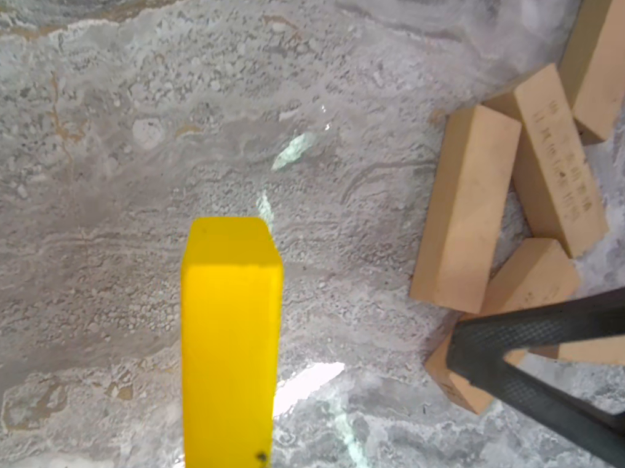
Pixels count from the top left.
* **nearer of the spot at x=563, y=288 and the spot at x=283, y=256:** spot at x=283, y=256
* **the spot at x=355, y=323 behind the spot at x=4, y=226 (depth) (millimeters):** 60
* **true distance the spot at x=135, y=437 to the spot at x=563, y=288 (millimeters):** 188
